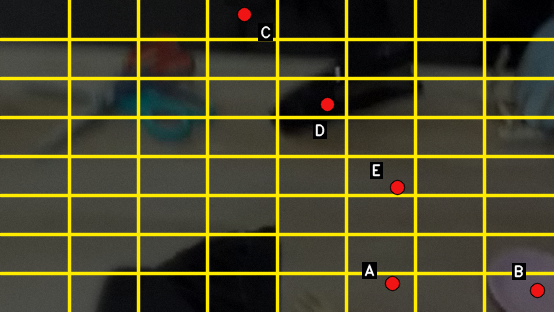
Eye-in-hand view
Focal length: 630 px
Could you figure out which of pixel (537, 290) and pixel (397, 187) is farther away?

pixel (397, 187)

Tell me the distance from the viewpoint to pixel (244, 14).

247.6cm

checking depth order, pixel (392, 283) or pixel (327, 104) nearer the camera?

pixel (392, 283)

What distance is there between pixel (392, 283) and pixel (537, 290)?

11.9cm

